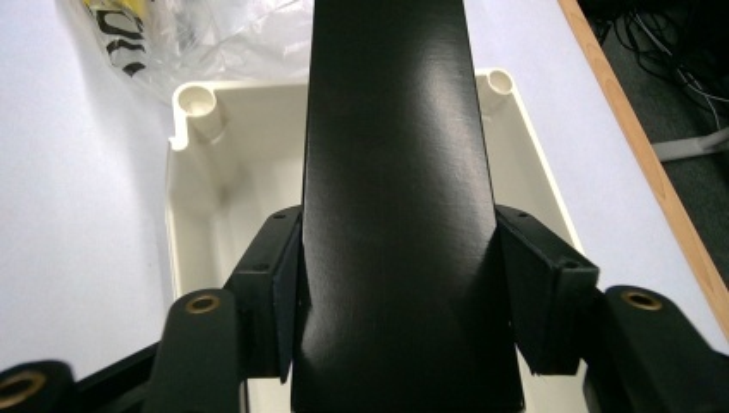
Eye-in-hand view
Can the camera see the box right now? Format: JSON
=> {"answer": true}
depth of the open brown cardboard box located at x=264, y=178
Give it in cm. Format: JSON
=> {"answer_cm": null}
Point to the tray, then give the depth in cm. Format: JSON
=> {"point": [193, 214], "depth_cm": 22.2}
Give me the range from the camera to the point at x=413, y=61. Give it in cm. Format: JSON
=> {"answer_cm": 11.1}
